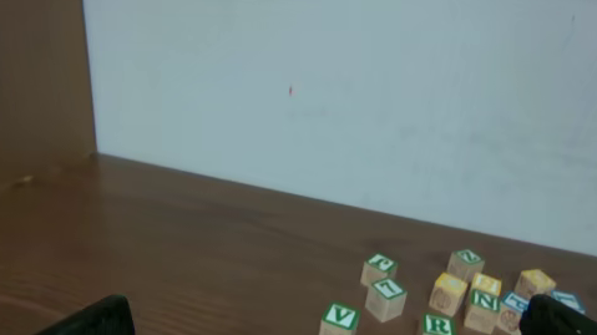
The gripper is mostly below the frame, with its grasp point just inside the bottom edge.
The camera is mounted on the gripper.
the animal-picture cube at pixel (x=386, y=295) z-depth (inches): 16
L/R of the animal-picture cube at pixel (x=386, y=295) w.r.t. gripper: right
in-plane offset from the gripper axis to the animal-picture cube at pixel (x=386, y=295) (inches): 3 to the right; 9 down
